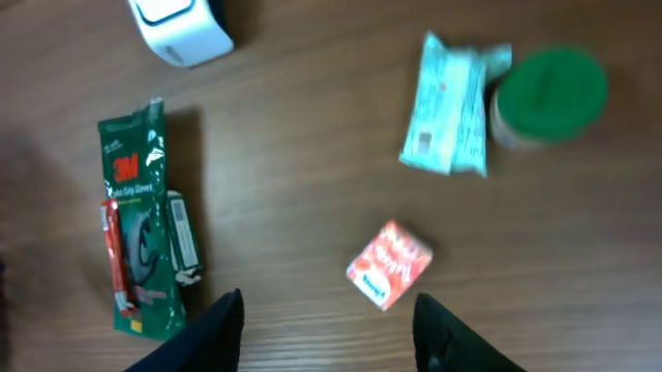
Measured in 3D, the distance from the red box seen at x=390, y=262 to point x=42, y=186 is 52.7cm.
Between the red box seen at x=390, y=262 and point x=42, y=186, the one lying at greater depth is point x=42, y=186.
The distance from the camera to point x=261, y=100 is 40.0cm.
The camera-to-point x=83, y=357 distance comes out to 47.0cm.
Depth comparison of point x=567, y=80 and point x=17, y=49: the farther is point x=17, y=49.
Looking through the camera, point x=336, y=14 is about 37.7cm away.
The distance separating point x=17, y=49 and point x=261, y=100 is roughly 44.5cm.
